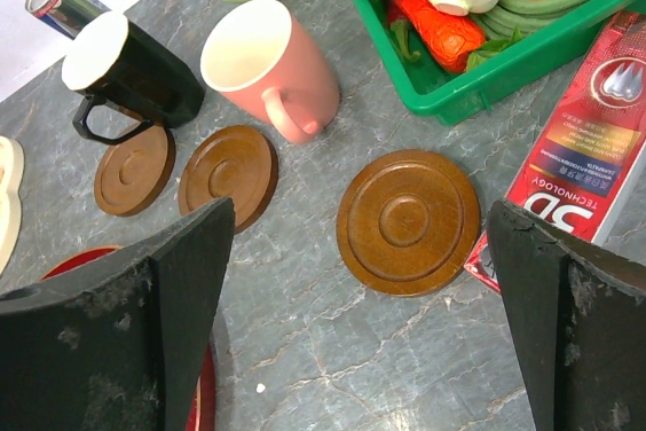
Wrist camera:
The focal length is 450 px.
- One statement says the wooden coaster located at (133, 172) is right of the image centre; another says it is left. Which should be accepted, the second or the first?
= the second
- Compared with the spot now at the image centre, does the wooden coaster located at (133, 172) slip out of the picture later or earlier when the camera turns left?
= later
